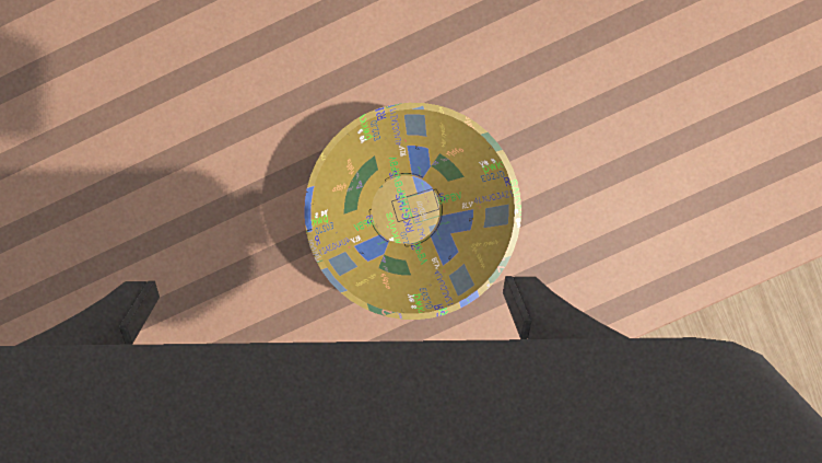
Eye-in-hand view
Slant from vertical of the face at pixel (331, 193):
32°
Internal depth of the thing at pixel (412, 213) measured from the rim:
5 centimeters
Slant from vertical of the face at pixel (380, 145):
33°
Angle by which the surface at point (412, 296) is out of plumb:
32°
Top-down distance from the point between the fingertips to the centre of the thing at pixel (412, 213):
3 centimeters
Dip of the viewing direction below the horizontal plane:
83°
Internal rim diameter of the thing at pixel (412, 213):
10 centimeters
